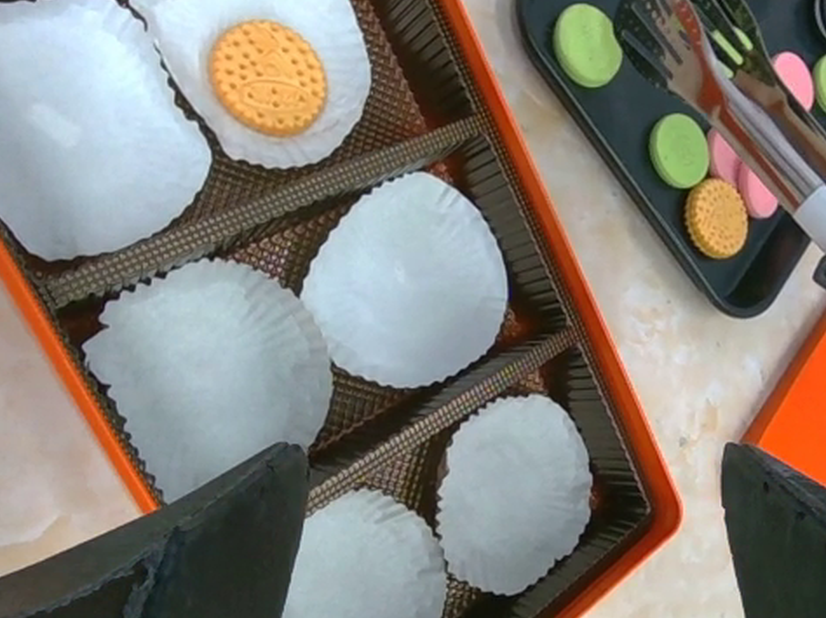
Under 18 centimeters from my fingertips to the orange cookie seen at (269, 84)? (Y/N) -> N
right of the claw: the orange box seen at (603, 362)? (Y/N) -> Y
Depth estimate for the orange box seen at (603, 362), please. Measure in centimeters. Reply in plain English. -> The estimated depth of the orange box seen at (603, 362) from the camera is 35.3 centimeters.
